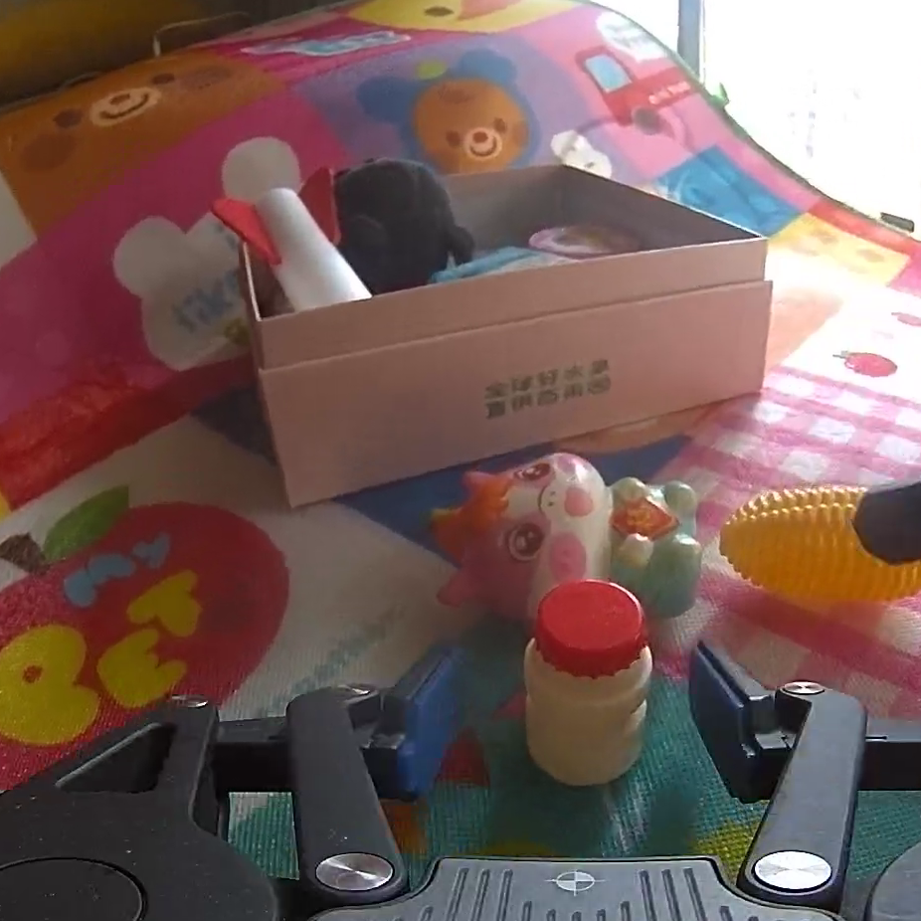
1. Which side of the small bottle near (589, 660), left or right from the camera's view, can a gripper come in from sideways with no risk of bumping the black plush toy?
right
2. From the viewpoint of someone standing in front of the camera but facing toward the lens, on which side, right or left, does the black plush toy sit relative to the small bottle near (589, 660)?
right
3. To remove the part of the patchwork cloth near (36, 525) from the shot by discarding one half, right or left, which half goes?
left
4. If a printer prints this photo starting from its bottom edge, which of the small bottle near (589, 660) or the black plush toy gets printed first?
the small bottle
